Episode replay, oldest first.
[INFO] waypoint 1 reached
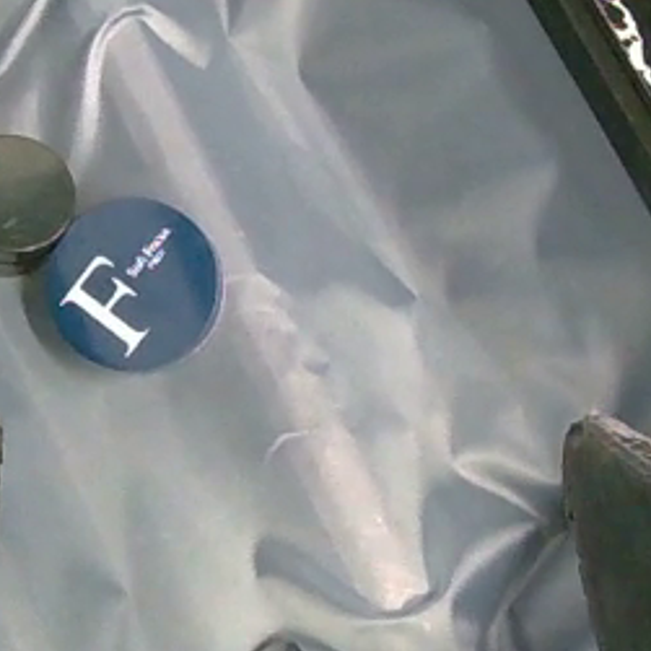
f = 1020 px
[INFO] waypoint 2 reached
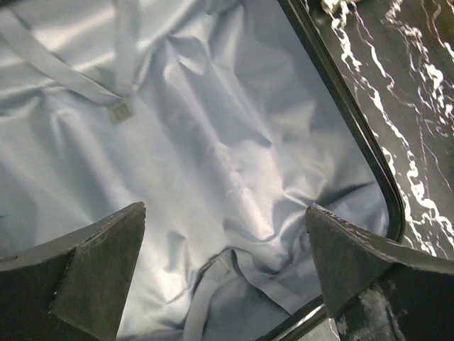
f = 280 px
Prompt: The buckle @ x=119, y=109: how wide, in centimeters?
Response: 3.1 centimeters

